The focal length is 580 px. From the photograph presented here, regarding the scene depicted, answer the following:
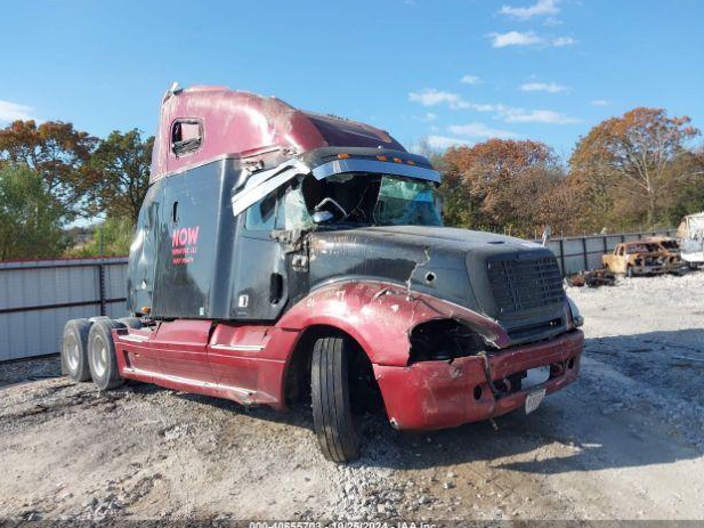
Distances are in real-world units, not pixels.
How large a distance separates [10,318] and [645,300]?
1573cm

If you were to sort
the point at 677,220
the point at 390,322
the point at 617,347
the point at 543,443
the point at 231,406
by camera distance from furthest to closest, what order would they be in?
1. the point at 677,220
2. the point at 617,347
3. the point at 231,406
4. the point at 543,443
5. the point at 390,322

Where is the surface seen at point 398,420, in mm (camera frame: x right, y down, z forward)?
(348, 1162, 4340)

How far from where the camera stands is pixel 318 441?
4.77 m

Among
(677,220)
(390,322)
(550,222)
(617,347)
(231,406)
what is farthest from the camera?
(677,220)

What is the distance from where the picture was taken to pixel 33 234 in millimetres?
18302

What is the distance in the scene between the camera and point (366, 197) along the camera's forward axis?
5.65 m

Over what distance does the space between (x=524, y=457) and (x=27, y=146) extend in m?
36.8

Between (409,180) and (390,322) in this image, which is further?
(409,180)

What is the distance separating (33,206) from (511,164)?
26.8 m

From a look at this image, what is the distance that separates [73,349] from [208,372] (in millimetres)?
3949

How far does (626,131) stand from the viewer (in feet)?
140

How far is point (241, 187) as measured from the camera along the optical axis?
19.2 ft

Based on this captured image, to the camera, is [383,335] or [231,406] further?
[231,406]

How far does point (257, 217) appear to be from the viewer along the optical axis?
18.5ft

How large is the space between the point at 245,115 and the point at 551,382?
3.91m

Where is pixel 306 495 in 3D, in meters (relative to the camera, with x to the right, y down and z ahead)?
(-0.34, 1.72, 4.33)

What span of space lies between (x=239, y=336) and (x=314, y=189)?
5.26ft

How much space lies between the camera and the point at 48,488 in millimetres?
4793

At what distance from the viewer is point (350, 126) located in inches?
257

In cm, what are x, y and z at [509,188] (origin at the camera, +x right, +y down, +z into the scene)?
(932, -446, 3454)

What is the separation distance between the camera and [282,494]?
4392 millimetres

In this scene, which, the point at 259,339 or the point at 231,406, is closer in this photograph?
the point at 259,339
